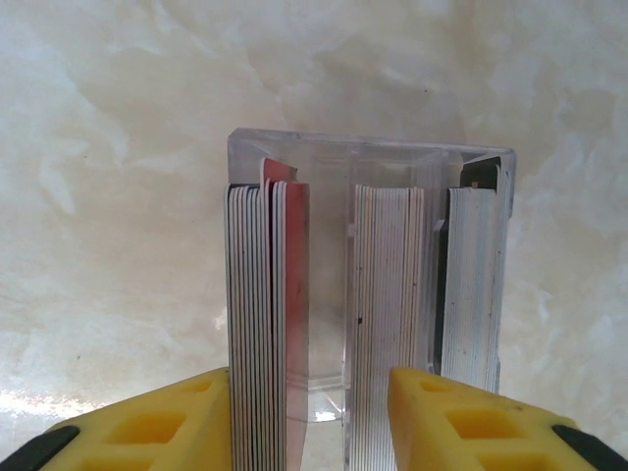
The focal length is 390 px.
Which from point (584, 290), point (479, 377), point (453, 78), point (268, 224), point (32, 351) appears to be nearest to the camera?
point (268, 224)

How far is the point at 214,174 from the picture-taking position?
0.491ft

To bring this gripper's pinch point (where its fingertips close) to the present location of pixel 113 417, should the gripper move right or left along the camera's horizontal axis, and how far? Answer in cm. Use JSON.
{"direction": "left", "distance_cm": 3.6}

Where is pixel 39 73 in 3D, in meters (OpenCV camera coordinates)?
(-0.093, -0.056, 0.129)

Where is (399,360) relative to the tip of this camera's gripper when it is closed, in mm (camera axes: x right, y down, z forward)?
(23, -2, 14)

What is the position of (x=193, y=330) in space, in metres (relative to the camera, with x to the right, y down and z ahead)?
(-0.049, 0.037, 0.156)

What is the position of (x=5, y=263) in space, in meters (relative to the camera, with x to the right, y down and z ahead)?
(-0.108, 0.008, 0.134)

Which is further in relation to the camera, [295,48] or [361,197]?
[295,48]

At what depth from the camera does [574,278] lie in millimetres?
211

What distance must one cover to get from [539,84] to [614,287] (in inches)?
4.98

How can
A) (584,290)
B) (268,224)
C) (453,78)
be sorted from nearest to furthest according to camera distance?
(268,224)
(453,78)
(584,290)

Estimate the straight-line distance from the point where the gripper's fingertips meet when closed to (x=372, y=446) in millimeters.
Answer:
29

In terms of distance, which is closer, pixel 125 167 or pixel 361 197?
pixel 361 197

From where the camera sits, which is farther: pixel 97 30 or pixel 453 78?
pixel 453 78

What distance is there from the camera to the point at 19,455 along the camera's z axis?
0.057m

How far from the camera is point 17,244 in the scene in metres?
0.134

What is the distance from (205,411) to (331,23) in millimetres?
148

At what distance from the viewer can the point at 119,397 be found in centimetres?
15.1

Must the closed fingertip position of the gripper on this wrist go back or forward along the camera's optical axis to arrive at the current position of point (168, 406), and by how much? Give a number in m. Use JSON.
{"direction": "back", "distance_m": 0.022}

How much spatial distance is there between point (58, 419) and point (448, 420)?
0.489 feet

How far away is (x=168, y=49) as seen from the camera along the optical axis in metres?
0.139

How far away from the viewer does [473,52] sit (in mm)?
174

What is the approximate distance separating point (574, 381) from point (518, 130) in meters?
0.149

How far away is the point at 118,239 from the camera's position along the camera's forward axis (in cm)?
14.3

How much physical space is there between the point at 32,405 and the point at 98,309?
43 mm

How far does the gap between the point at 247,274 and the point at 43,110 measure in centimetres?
10.7

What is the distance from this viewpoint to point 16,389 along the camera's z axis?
5.51 inches
